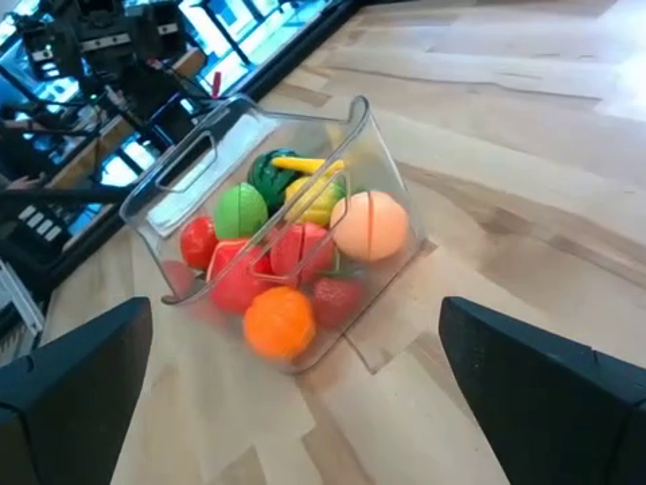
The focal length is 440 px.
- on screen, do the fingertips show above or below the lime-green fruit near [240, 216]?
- The fingertips appear below the lime-green fruit near [240, 216] in the image.
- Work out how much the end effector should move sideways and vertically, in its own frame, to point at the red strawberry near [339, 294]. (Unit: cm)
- In the end effector's frame, pointing the fingers straight at the red strawberry near [339, 294] calls for a shift of 3.6 cm to the right and 7.7 cm down.
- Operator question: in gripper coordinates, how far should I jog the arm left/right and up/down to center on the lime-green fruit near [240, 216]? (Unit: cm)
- It's 3.4 cm to the left and 5.5 cm down.
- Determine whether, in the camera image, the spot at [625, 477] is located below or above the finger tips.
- In the camera image, the spot at [625, 477] is below the finger tips.
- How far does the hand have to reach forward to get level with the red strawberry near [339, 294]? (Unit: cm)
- 16.0 cm in the pointing direction.
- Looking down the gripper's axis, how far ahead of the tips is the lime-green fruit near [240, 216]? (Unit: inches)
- Estimated 10.2 in.
